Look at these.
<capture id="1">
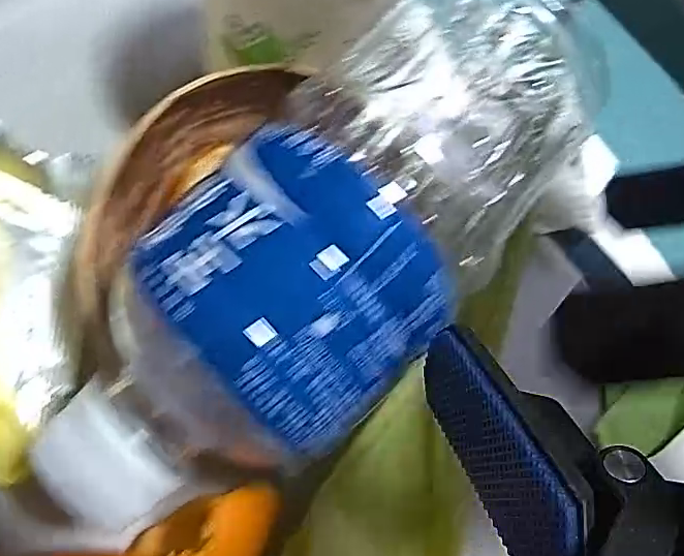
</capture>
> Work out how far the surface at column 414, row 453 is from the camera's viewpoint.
180 millimeters
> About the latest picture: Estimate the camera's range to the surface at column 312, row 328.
115 millimeters
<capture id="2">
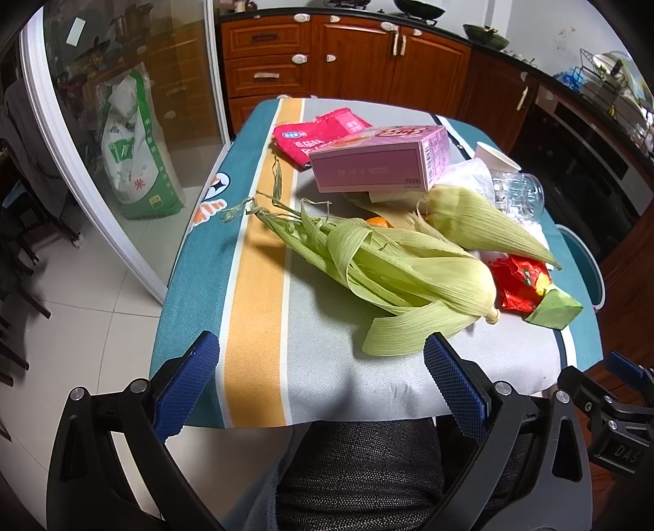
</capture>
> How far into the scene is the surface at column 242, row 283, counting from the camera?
224 millimeters
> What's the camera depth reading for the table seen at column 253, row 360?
184 millimeters
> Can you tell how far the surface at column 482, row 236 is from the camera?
190 millimeters
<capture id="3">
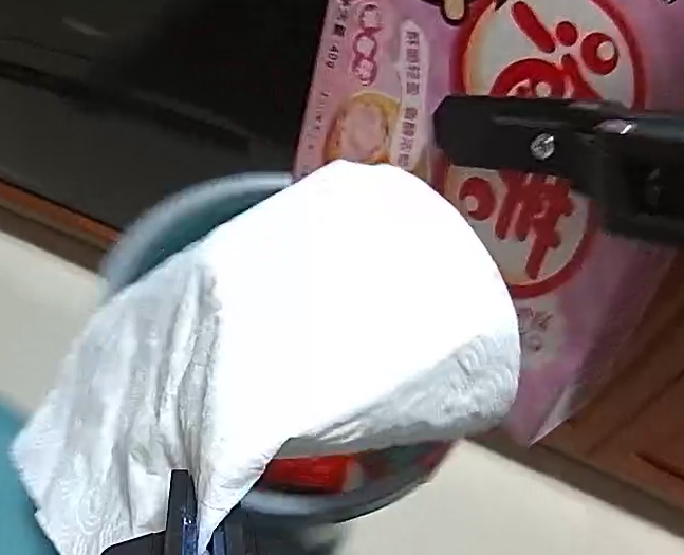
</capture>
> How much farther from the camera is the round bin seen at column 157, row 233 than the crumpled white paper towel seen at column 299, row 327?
272 millimeters
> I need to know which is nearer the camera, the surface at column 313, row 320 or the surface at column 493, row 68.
the surface at column 313, row 320
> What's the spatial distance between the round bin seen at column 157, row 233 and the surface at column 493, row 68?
296 millimeters
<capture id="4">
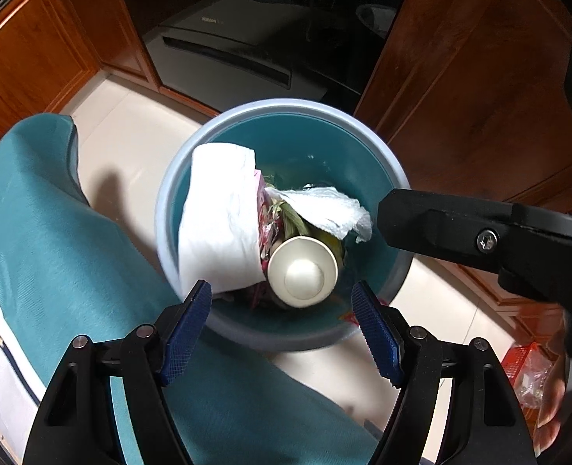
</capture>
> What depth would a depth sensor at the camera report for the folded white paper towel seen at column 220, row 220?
190 millimeters
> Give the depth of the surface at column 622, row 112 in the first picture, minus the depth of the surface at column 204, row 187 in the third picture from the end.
-663 millimeters
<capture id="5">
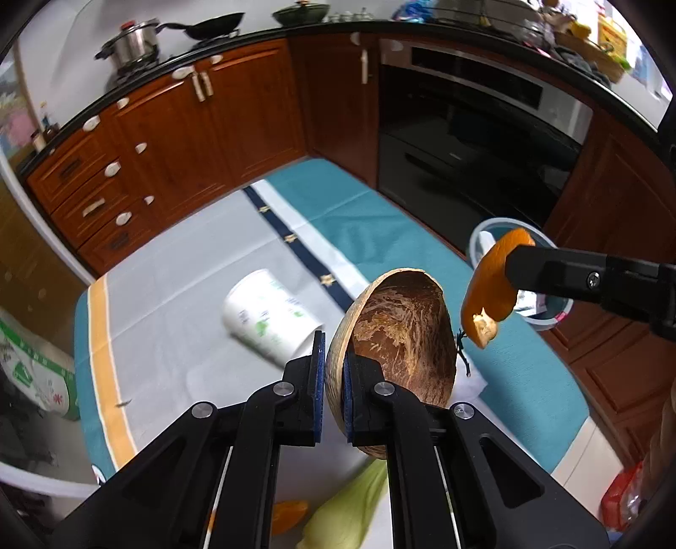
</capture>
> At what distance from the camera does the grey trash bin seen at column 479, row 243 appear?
393 millimeters
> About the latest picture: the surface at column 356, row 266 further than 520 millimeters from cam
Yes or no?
no
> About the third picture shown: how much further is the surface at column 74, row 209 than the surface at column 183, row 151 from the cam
158 millimeters
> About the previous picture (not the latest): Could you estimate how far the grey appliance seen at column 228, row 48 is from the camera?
333 millimeters
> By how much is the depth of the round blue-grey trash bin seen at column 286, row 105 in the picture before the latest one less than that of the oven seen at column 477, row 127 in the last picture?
266 millimeters
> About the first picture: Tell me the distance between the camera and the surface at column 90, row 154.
194 millimeters
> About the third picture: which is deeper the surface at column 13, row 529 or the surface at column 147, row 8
the surface at column 147, row 8
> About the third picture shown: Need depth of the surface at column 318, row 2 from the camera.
468 millimeters
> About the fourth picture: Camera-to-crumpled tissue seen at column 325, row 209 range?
206 millimeters
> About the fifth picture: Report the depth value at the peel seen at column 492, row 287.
102 millimeters
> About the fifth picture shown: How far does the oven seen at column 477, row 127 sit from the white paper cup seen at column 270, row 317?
625 millimeters
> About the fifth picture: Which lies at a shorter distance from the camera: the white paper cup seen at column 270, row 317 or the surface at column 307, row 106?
the white paper cup seen at column 270, row 317
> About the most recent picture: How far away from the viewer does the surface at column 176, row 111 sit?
732 millimeters
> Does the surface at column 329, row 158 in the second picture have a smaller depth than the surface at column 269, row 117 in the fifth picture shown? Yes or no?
yes
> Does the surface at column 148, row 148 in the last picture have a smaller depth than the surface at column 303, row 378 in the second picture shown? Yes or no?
no
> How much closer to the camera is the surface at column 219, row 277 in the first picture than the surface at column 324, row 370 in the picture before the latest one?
448 millimeters
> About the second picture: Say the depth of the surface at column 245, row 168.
327 millimeters
